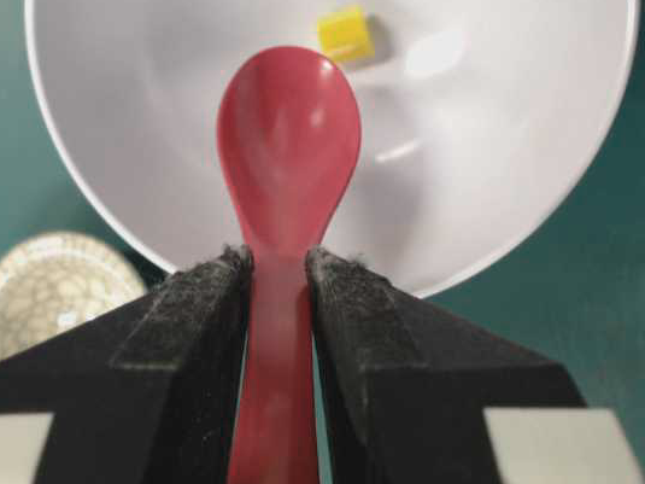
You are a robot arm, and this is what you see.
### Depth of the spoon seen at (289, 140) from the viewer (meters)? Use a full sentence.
Looking through the camera, the spoon seen at (289, 140) is about 0.19 meters away.

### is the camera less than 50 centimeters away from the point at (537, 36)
yes

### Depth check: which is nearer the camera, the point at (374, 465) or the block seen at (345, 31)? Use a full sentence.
Checking the point at (374, 465) against the block seen at (345, 31), the one with less depth is the point at (374, 465).

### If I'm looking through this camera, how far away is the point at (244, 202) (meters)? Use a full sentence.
The distance from the camera to the point at (244, 202) is 0.17 meters.

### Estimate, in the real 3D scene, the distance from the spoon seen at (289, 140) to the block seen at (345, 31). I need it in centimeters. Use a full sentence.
A straight line from the spoon seen at (289, 140) to the block seen at (345, 31) would be 6 centimeters long.

